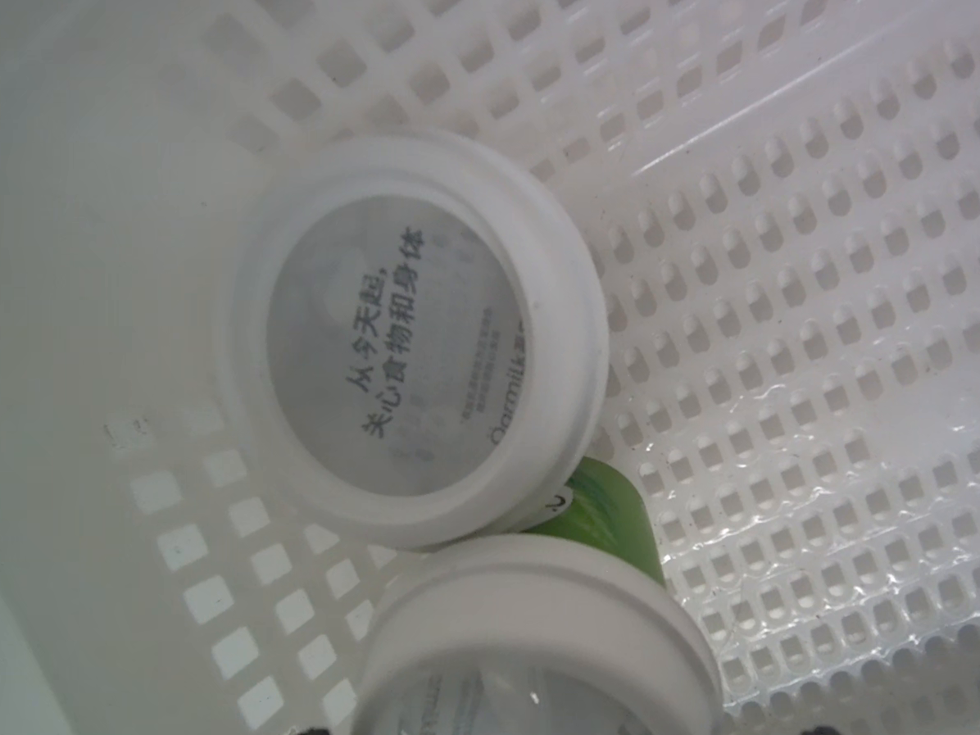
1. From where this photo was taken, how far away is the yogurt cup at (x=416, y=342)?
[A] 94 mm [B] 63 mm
A
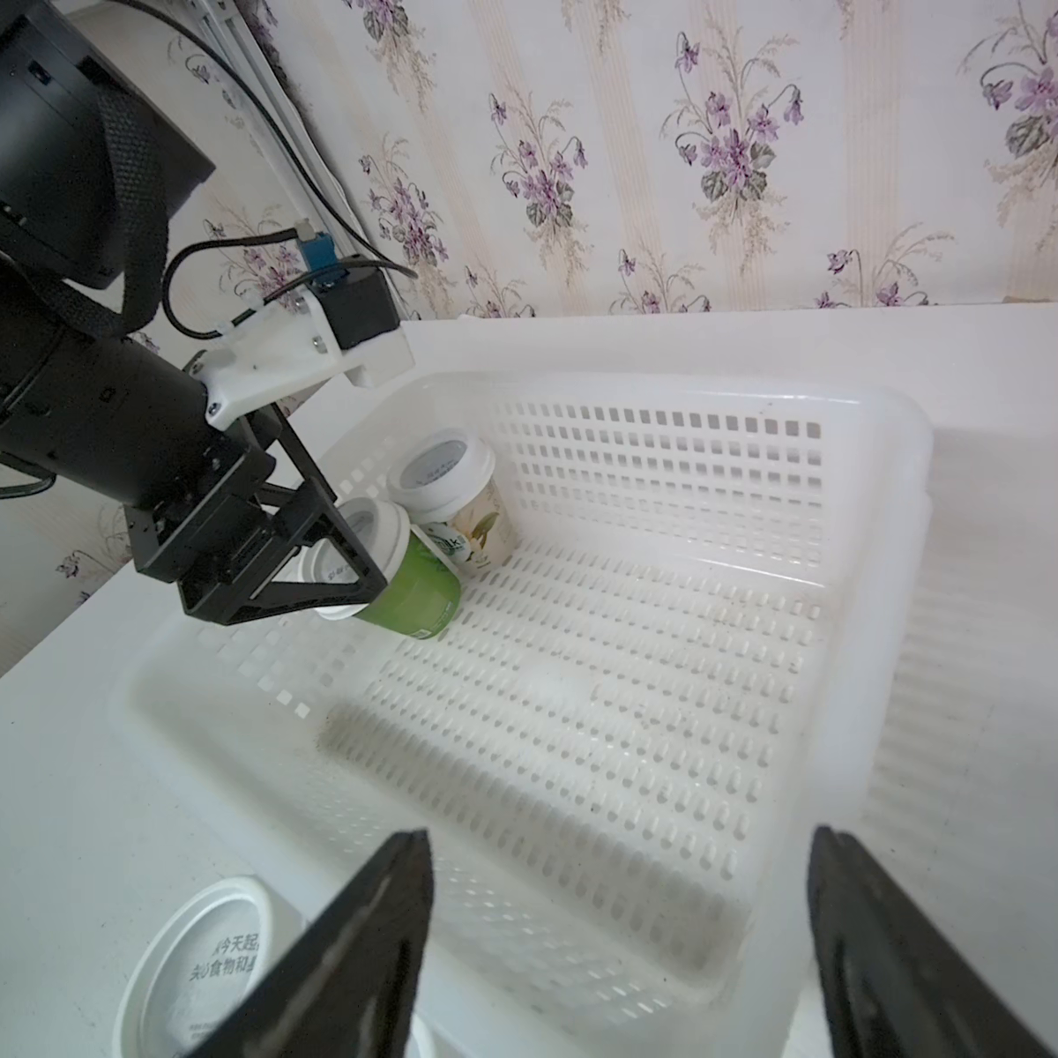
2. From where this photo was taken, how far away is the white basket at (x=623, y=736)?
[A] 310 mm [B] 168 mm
A
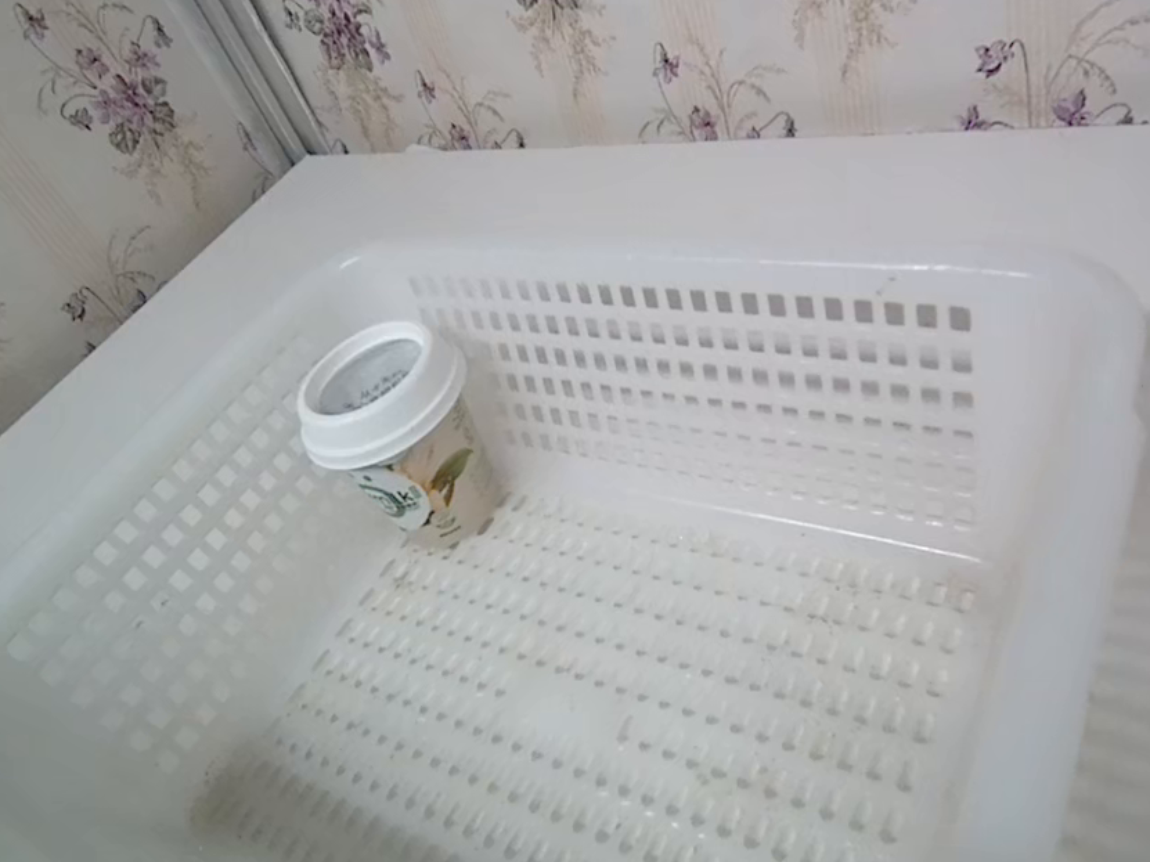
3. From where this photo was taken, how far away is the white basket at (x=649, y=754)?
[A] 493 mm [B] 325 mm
B
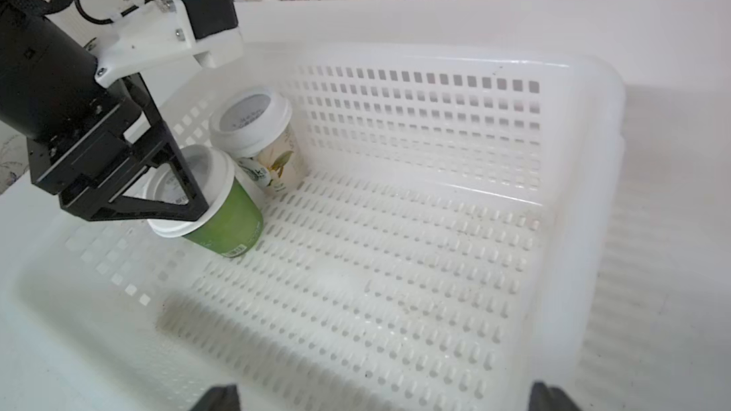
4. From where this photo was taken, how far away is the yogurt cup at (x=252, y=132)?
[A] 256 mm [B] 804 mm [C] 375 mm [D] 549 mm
C
